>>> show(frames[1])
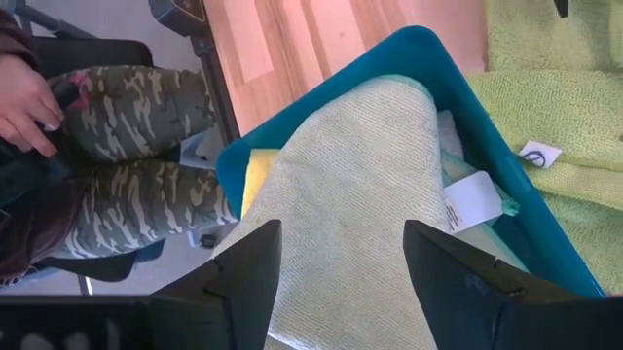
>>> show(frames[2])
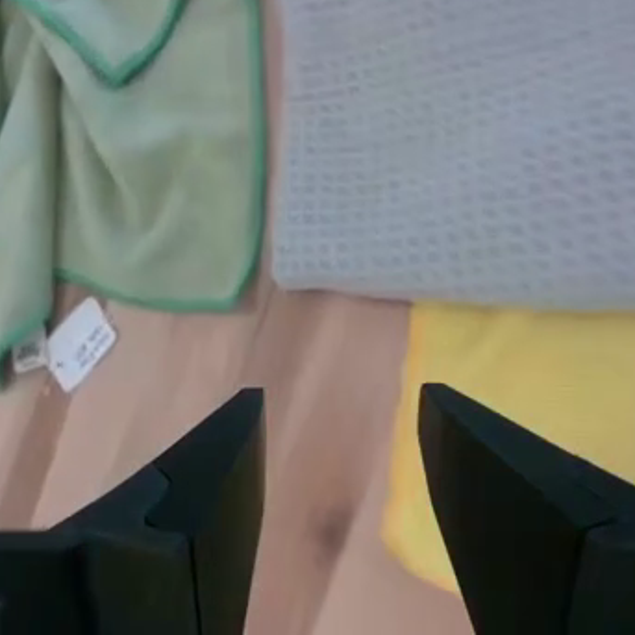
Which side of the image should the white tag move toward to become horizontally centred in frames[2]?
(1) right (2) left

1

